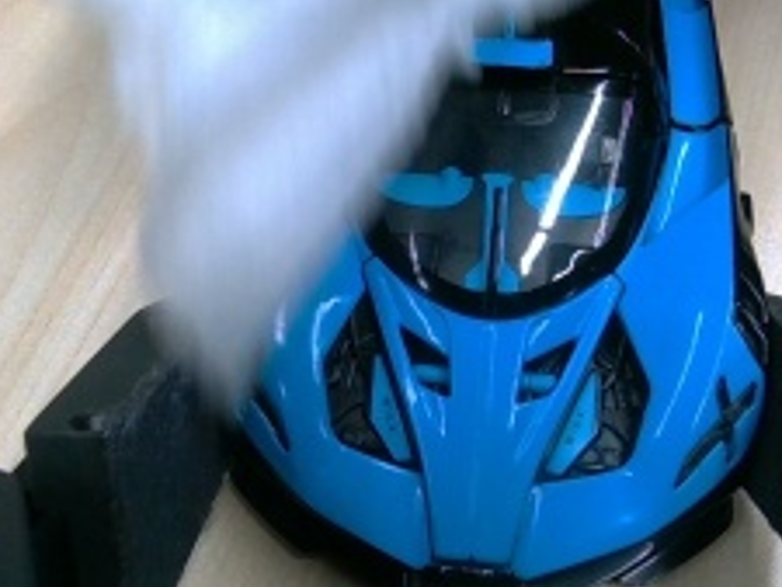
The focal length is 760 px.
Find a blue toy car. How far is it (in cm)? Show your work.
Position in the image: (498, 415)
Edges: (414, 150), (763, 384)
Apparent size = sqrt((763 - 414)^2 + (384 - 150)^2) = 420 px
Actual size ≈ 4.7 cm
Distance from the camera = focal length * actual size / apparent size = 760 * 4.7 / 420 = 8.5 cm
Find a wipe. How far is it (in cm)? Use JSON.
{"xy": [290, 53], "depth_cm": 7.9}
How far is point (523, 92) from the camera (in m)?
0.09
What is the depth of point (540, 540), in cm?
7.7
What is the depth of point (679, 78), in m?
0.09
